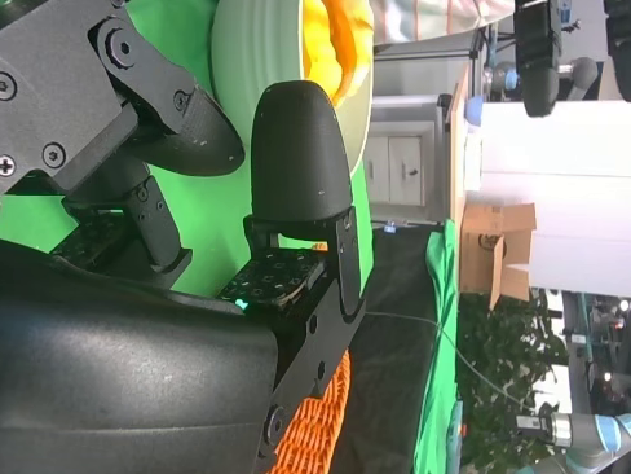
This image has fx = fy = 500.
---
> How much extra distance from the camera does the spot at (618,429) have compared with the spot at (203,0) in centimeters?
88.2cm.
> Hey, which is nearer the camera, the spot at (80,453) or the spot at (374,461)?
The spot at (80,453).
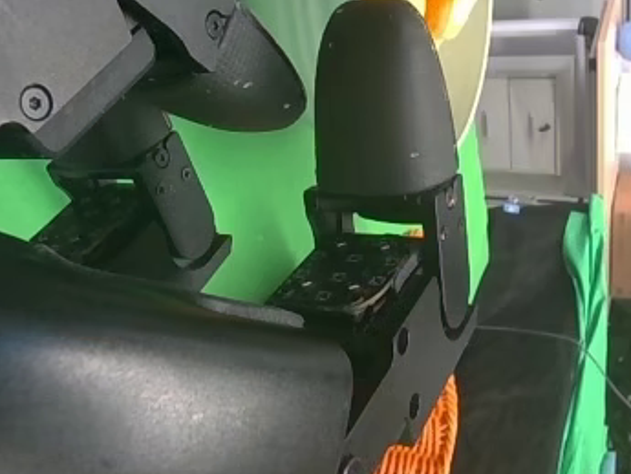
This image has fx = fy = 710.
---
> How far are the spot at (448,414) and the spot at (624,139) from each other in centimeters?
212.1cm.
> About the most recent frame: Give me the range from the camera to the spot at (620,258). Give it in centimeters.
238.1cm.
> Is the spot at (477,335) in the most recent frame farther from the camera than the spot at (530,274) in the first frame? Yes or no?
No.
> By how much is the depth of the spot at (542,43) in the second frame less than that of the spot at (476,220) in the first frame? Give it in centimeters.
38.3cm.
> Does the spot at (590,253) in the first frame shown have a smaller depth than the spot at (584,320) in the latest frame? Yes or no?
No.
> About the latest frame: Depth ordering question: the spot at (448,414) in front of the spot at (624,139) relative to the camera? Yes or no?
Yes.
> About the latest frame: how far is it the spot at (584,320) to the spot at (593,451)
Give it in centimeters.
42.0cm.
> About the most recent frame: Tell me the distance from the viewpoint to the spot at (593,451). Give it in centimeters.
144.8cm.
